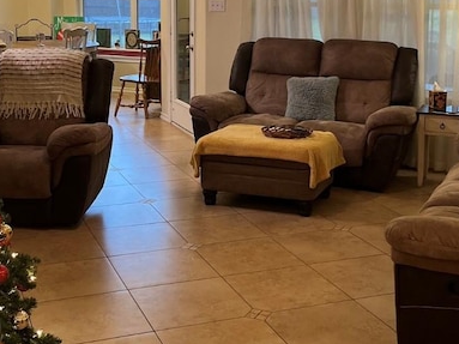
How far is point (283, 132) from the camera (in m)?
5.17
